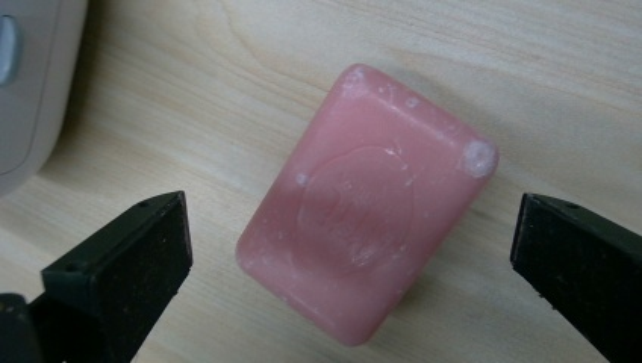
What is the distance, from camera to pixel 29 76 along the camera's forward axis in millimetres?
102

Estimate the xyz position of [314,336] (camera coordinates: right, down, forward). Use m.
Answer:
(-0.003, 0.063, 0.132)

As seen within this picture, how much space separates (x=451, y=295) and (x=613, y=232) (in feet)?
0.21

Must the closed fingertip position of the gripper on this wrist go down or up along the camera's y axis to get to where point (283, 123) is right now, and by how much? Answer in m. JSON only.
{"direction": "up", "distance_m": 0.029}

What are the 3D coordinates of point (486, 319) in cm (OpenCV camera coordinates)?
(6.0, 5.0, 11.8)

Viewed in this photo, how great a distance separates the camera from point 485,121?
0.370ft

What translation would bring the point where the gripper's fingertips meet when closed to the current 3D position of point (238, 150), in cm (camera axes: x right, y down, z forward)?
(-4.2, -1.9, 2.0)

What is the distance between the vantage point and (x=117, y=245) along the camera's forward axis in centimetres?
6.2

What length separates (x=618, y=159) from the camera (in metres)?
0.11

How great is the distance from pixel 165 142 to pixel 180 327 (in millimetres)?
81

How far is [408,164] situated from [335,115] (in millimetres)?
25

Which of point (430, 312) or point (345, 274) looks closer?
point (345, 274)

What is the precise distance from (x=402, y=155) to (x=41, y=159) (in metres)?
0.13

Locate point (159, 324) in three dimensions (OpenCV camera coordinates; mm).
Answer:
(-72, 64, 146)

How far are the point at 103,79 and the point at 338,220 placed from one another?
12.4 cm

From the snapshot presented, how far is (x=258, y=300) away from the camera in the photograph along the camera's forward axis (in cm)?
13.6

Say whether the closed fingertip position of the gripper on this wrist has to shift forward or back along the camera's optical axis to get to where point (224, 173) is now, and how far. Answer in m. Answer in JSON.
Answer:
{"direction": "forward", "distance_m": 0.022}

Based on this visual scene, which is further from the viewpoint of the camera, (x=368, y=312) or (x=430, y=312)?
(x=430, y=312)

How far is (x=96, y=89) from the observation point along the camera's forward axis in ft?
0.47

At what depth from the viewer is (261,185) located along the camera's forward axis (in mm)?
132

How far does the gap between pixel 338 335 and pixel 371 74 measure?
78mm

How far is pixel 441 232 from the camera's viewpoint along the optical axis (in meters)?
0.09

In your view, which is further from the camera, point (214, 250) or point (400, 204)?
point (214, 250)

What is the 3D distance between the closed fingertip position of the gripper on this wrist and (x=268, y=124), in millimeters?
44

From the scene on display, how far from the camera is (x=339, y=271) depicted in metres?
0.10
